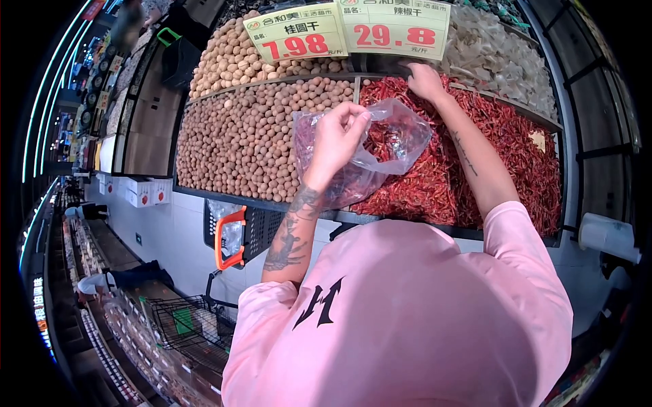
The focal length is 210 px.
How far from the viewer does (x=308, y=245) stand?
14.40 inches

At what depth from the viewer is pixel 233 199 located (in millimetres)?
646

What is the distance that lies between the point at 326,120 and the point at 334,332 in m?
0.275

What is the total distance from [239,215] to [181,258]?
5.944 feet

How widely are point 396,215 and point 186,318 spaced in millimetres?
1572

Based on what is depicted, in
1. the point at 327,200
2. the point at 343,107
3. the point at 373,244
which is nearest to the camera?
the point at 343,107

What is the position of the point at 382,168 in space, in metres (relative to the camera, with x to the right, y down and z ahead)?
(0.088, -0.054, 0.347)

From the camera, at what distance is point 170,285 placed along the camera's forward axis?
213.2 cm

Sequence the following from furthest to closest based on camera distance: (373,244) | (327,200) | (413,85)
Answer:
(327,200) → (413,85) → (373,244)

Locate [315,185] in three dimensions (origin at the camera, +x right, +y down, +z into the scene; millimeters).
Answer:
(-24, -23, 319)

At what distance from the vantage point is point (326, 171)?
310mm

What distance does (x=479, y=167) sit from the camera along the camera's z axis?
292 millimetres

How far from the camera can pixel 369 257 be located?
308 mm

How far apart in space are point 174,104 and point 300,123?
209.4cm

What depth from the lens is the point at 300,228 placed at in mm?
340

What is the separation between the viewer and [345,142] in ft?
0.982

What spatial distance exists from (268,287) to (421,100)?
0.541 metres

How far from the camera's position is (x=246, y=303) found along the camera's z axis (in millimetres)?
307

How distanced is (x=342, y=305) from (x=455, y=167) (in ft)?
1.436

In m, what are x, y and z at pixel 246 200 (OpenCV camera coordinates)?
(-0.274, 0.001, 0.635)

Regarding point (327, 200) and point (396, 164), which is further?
point (327, 200)

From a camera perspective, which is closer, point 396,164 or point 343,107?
point 343,107
